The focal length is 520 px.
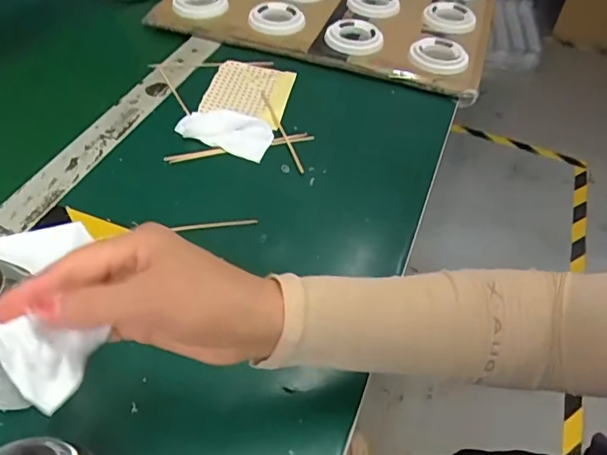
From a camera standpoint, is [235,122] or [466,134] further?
[466,134]

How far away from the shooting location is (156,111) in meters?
0.563

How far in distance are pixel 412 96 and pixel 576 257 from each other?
3.949ft

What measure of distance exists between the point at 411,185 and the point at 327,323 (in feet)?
2.105

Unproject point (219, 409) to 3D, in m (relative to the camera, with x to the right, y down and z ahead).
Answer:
(-0.060, 0.130, 0.370)

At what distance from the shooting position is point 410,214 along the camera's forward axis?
935mm

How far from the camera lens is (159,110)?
0.565 metres

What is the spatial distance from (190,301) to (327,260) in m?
0.715

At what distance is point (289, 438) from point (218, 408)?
5.5cm

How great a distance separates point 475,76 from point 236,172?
1.099 feet

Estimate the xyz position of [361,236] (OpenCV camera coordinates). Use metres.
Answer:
(0.105, 0.016, 0.931)

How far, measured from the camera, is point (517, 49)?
7.800ft

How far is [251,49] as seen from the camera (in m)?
0.692

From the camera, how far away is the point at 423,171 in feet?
2.808

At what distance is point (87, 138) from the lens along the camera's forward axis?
52.4 centimetres

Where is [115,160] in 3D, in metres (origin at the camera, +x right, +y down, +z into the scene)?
(-0.181, -0.065, 0.498)

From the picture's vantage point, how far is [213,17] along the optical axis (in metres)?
0.696

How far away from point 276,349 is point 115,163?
0.309 meters

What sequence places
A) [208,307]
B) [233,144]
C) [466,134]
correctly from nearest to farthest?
[208,307] → [233,144] → [466,134]

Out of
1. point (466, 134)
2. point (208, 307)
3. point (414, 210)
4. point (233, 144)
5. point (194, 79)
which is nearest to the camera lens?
point (208, 307)

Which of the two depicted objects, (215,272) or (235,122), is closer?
(215,272)

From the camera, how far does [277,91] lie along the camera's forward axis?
24.15 inches

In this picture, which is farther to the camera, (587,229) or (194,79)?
(587,229)
